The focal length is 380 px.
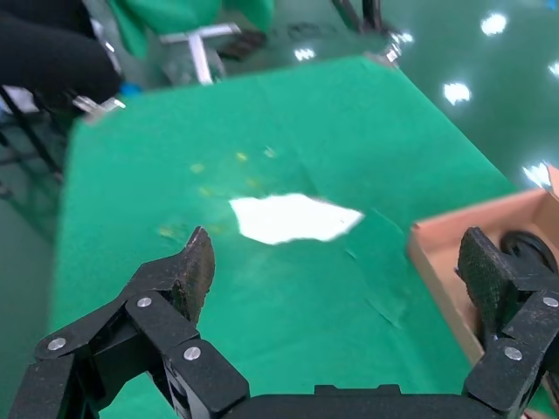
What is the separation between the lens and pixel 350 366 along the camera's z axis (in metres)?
0.360

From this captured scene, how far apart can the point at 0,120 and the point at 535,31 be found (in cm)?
302.1

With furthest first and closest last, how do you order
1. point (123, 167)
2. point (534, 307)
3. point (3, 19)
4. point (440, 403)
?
point (3, 19) → point (123, 167) → point (534, 307) → point (440, 403)

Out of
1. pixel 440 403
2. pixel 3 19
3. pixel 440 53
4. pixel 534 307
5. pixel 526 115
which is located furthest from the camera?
pixel 440 53

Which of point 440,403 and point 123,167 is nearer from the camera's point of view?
point 440,403

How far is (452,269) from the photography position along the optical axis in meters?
0.418

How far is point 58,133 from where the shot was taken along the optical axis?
1.884 meters

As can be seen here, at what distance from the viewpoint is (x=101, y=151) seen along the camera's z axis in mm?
622

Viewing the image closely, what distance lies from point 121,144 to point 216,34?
226.2cm

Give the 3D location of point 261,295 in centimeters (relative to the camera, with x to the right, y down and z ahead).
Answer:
(-1.9, 9.5, 42.2)

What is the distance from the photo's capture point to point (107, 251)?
48.4 centimetres

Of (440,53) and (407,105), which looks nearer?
(407,105)

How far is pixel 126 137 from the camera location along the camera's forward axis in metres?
0.643

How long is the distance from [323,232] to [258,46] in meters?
2.269

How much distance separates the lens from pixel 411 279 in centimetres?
41.5

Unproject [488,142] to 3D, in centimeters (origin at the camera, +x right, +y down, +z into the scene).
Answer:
(95.3, -30.5, 166.1)

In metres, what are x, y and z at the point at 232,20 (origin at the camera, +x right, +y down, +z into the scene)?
(-0.327, -1.347, 2.752)

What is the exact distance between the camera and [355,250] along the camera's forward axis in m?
0.449

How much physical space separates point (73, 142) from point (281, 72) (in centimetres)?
38.5

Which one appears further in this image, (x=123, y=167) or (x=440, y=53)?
(x=440, y=53)

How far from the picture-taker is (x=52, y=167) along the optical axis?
1.670m

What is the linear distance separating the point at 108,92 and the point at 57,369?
62.36 inches

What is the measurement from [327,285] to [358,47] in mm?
2239
